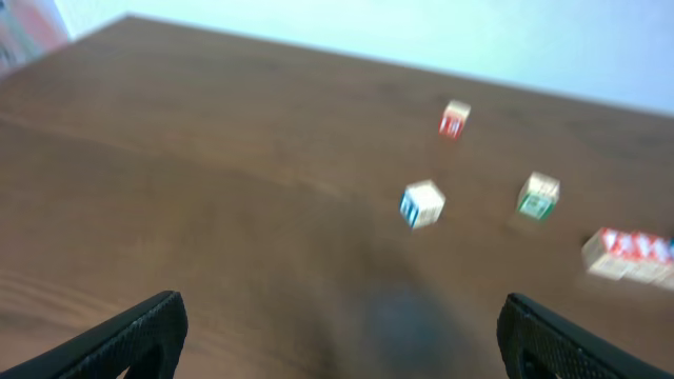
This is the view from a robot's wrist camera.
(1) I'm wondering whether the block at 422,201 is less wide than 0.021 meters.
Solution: no
